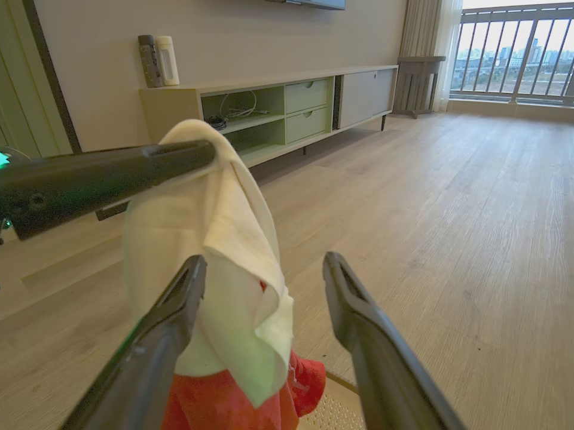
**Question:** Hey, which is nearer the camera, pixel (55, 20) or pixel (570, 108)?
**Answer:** pixel (55, 20)

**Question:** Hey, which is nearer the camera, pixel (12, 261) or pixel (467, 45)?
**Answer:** pixel (12, 261)

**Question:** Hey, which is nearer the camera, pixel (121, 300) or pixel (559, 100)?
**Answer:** pixel (121, 300)

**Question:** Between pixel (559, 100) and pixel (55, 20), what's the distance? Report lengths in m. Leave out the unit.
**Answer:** 4.3

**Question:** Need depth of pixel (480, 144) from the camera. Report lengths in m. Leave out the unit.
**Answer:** 2.3

